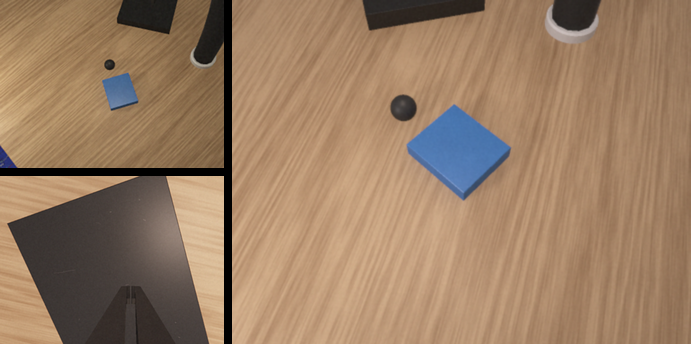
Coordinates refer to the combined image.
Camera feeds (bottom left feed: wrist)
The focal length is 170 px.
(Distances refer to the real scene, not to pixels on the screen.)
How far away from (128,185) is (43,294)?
0.464 feet

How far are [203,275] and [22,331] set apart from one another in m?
0.252

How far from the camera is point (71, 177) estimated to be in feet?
0.645

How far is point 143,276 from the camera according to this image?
17.7 centimetres

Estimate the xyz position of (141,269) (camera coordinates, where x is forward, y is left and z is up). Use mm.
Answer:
(176, -30, -10)

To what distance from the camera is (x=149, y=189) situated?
0.513 ft

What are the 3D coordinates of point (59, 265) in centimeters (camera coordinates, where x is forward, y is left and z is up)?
(18.6, 5.3, -0.6)

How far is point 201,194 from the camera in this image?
18.3cm

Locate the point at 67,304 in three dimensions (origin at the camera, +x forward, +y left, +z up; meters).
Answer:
(0.196, 0.047, -0.048)

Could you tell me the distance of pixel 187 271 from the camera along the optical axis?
170 mm

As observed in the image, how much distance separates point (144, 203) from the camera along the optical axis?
0.525ft

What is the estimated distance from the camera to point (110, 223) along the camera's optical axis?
0.169m

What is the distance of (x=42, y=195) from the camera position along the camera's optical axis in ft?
0.674

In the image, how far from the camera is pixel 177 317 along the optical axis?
0.602 feet
